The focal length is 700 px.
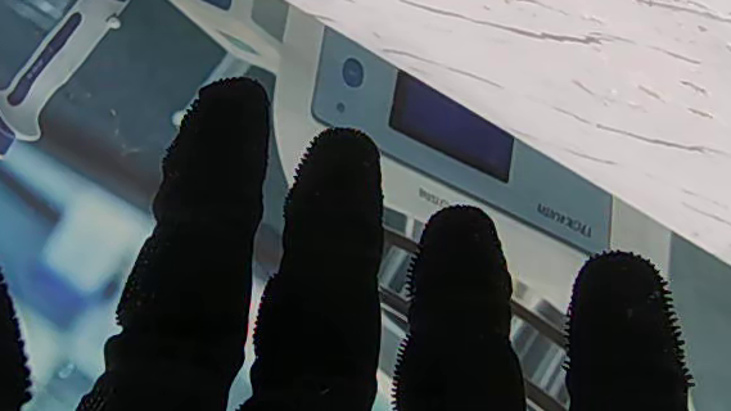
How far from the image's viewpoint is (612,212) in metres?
0.676

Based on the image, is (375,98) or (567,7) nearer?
(567,7)

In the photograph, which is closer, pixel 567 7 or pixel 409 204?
pixel 567 7

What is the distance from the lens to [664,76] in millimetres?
239

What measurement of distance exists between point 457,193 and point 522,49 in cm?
38.9

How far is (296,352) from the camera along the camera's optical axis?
0.113 metres

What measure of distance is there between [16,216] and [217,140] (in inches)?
26.31

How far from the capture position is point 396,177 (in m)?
0.688

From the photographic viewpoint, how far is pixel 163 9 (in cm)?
71.1

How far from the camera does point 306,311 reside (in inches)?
4.55

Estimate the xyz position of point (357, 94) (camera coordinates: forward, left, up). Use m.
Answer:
(0.697, 0.009, 0.112)

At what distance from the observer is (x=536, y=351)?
0.674 metres

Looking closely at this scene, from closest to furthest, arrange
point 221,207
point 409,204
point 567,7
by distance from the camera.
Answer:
point 221,207
point 567,7
point 409,204

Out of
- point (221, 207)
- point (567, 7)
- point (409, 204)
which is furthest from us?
point (409, 204)

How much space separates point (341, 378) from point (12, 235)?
683 millimetres

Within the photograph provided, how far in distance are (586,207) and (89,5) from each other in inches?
21.45

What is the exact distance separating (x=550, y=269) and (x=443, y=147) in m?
0.149

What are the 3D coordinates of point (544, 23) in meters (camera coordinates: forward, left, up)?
(0.258, -0.064, 0.067)

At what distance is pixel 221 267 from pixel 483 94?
336 millimetres

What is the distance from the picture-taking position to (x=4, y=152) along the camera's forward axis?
0.701 meters

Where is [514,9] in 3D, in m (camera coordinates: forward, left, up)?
(0.260, -0.055, 0.073)

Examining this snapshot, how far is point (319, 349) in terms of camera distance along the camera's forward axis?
114mm

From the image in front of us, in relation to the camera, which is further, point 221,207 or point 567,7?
point 567,7
